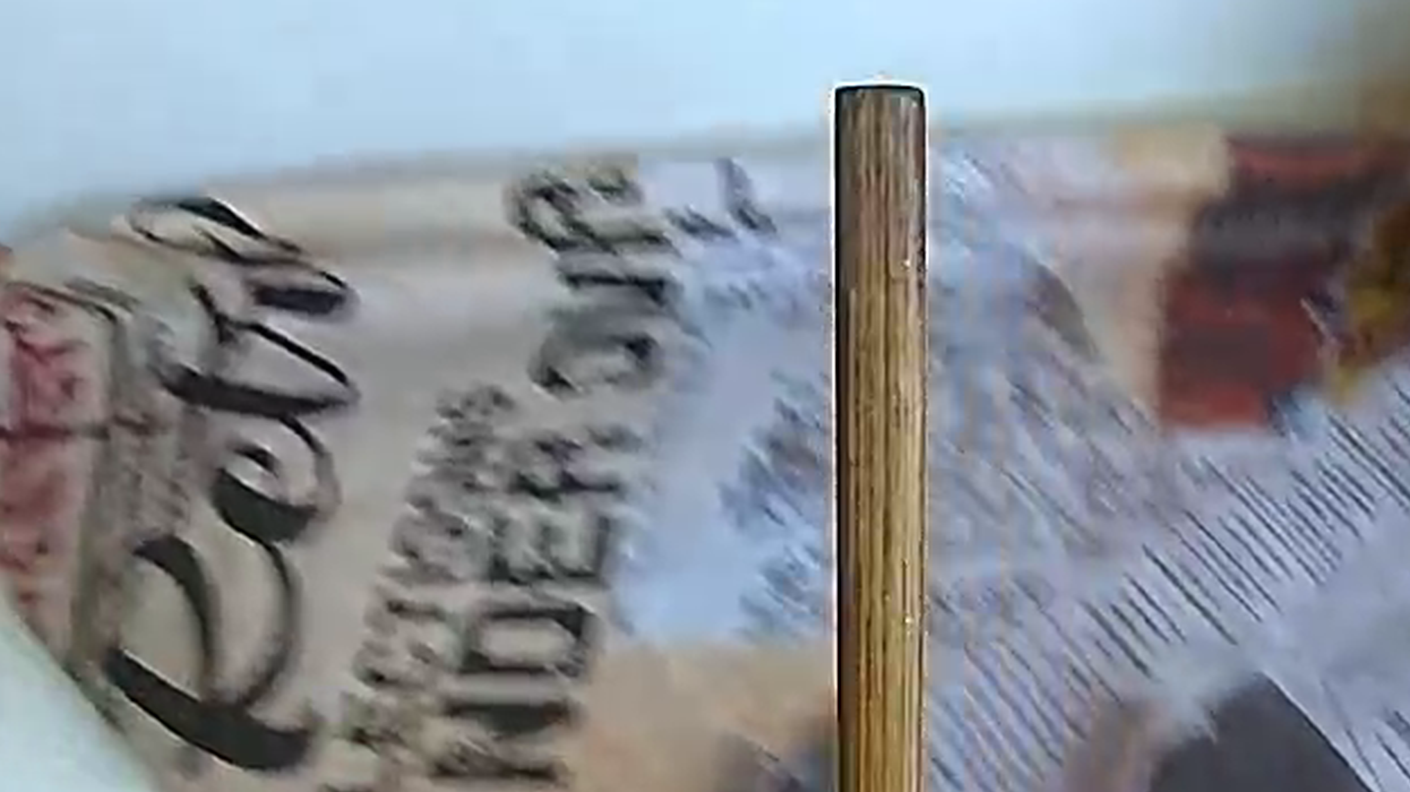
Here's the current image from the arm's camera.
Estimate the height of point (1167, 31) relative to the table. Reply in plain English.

Its height is 7.3 cm.

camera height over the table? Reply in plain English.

It's 30.0 cm up.

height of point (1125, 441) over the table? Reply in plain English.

Its height is 0.0 cm.

